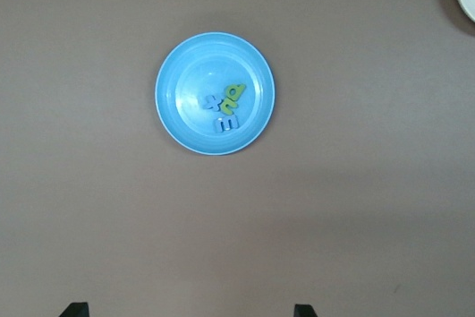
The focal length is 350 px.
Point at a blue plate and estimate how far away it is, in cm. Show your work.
Pixel: (215, 81)
Opposite edges: (215, 32), (215, 154)
Span in pixels = 154 - 32 = 122 px
Real span ~ 19.8 cm
Depth = focal length * real span / span in pixels = 350 * 19.8 / 122 = 56.8 cm
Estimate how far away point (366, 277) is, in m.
0.649
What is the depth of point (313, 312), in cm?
14.1
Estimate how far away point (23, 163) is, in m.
0.630
